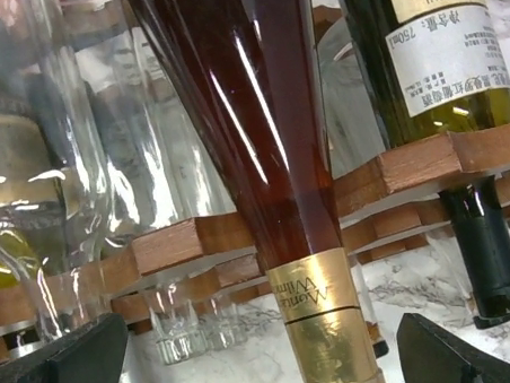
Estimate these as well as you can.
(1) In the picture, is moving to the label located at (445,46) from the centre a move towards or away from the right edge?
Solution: towards
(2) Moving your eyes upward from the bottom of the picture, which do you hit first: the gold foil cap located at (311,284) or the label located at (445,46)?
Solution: the gold foil cap
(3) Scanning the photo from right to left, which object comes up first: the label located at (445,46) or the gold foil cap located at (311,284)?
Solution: the label
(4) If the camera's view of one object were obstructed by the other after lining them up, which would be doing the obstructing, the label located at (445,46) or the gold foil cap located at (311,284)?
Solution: the gold foil cap
